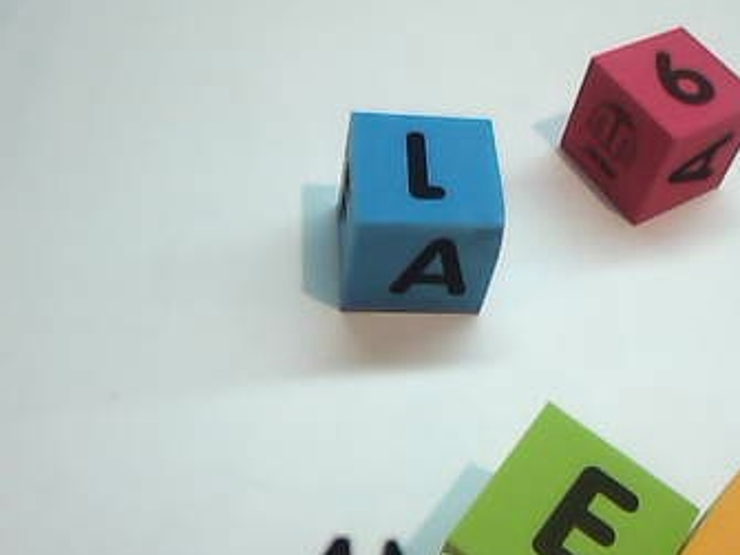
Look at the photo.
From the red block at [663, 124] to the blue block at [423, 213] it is 10.5 cm.
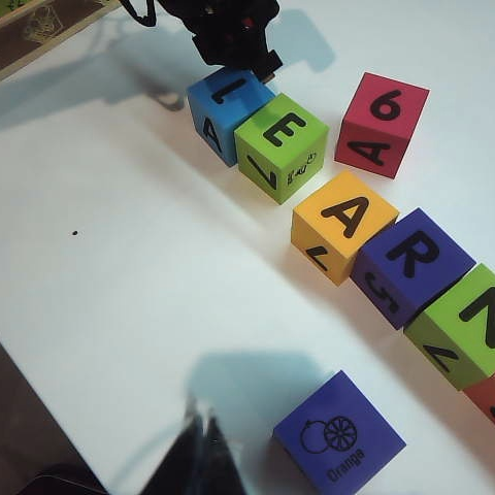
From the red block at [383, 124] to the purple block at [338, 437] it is 21.7 cm.
